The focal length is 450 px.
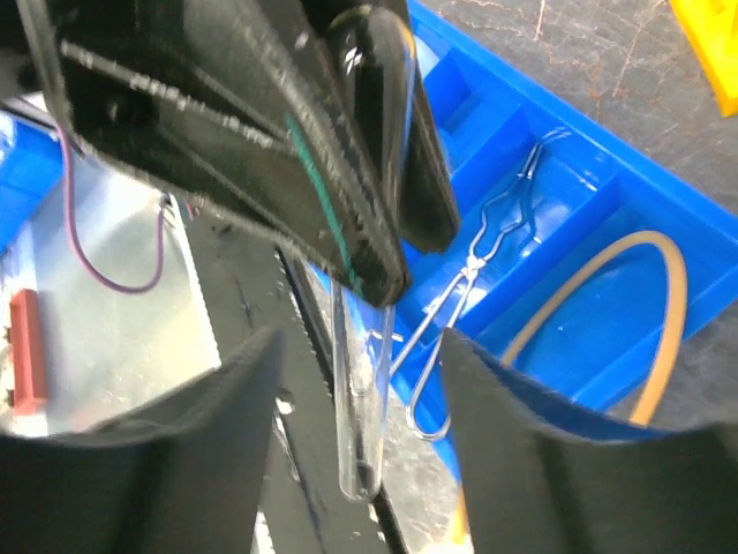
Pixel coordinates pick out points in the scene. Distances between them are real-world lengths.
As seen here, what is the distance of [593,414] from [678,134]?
1.053ft

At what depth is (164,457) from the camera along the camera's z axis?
63 millimetres

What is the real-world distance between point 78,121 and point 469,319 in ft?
0.85

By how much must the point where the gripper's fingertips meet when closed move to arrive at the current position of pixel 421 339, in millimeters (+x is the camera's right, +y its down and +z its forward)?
(42, 24, 179)

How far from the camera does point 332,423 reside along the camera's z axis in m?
0.40

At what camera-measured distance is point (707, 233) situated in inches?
9.01

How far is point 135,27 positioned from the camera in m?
0.09

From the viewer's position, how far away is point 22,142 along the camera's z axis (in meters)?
0.73

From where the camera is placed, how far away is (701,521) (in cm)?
4.0

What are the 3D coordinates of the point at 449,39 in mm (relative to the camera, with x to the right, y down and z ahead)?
(59, -172, 323)

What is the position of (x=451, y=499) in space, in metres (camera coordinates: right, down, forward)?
(0.064, 0.167, 0.339)

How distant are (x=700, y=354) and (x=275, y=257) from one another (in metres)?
0.38

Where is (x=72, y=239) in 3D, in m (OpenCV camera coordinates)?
(-0.465, -0.061, 0.704)

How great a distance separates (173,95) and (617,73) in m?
0.36

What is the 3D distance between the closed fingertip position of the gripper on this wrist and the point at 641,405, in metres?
0.16

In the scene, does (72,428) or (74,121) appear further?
(72,428)

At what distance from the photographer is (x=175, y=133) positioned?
102 mm

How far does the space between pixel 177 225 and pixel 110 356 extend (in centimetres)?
20.3

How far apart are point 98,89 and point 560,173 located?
12.70 inches

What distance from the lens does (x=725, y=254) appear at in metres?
0.23

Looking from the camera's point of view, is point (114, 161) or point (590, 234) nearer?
point (114, 161)

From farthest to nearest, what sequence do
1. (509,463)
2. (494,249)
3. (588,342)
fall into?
(494,249), (588,342), (509,463)

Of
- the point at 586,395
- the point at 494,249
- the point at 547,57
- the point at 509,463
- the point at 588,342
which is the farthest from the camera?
the point at 547,57

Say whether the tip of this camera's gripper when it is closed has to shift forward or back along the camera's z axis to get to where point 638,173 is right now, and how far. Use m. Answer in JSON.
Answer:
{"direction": "forward", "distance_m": 0.093}

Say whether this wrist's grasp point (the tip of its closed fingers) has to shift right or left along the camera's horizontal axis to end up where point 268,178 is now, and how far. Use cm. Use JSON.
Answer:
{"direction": "left", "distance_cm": 1.9}

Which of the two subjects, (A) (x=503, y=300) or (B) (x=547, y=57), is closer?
(A) (x=503, y=300)

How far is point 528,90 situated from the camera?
0.928 feet
